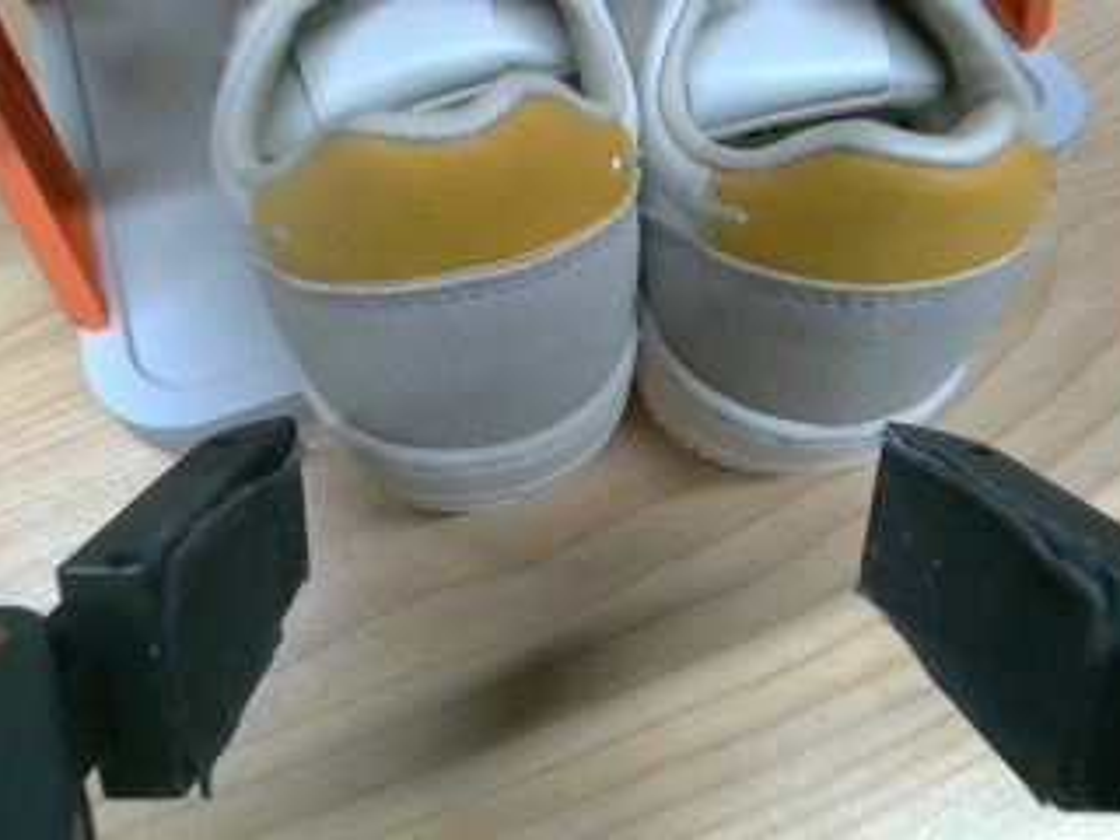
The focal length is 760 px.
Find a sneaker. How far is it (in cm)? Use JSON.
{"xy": [425, 124], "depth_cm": 8.5}
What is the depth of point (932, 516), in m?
0.082
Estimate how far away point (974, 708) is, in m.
0.078
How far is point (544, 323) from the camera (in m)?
0.106
